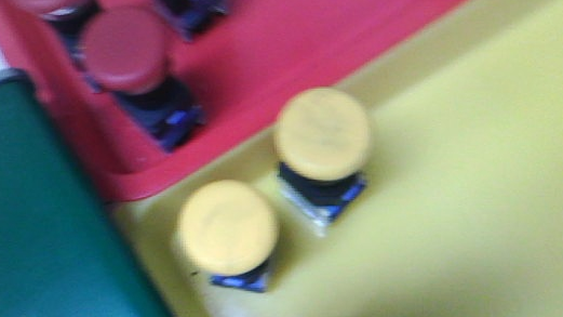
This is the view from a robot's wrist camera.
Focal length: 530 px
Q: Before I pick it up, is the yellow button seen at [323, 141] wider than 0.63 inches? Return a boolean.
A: True
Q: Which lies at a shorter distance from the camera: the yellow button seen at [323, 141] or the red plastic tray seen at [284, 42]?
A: The yellow button
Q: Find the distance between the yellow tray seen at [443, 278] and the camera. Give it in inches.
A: 10.5 inches
